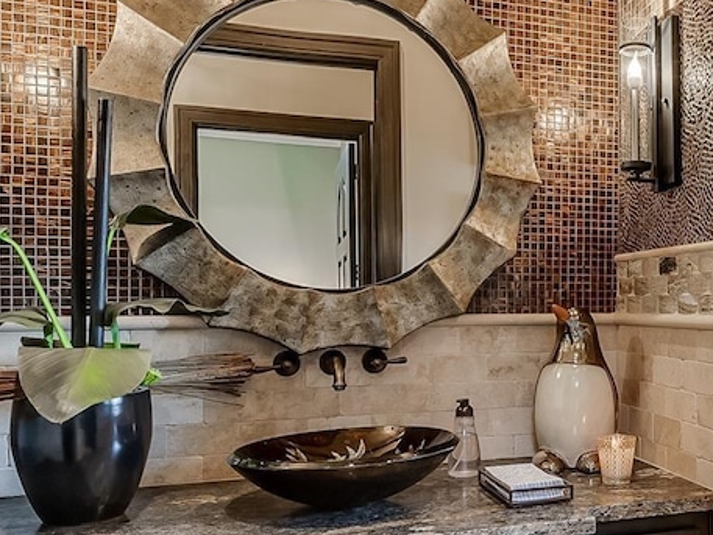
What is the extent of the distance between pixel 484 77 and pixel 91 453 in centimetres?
141

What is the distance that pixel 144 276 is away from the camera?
1.72m

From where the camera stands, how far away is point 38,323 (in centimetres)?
141

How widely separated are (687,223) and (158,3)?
4.84 ft

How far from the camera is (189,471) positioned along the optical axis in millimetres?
1740

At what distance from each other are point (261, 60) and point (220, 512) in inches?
44.6

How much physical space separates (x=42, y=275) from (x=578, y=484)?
4.66 feet

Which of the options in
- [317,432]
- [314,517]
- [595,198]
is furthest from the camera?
[595,198]

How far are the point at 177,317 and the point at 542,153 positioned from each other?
3.77 feet

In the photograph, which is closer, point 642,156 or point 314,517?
point 314,517

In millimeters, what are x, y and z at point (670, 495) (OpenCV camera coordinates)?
(728, 530, 1638)

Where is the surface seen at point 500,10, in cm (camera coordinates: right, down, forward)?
(42, -76, 202)

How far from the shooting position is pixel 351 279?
1.83 metres

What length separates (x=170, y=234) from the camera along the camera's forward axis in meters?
1.68

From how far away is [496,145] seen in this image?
195 centimetres

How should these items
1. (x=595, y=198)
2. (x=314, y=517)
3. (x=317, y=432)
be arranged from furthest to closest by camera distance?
(x=595, y=198), (x=317, y=432), (x=314, y=517)

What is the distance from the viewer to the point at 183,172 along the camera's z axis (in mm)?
1716

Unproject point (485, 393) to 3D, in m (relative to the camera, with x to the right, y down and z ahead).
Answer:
(0.37, 0.36, 1.98)

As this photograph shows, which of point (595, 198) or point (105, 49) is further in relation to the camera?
point (595, 198)

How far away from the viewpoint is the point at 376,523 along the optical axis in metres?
1.44

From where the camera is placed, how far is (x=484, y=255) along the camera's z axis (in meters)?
1.92

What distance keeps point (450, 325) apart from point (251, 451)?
67 centimetres
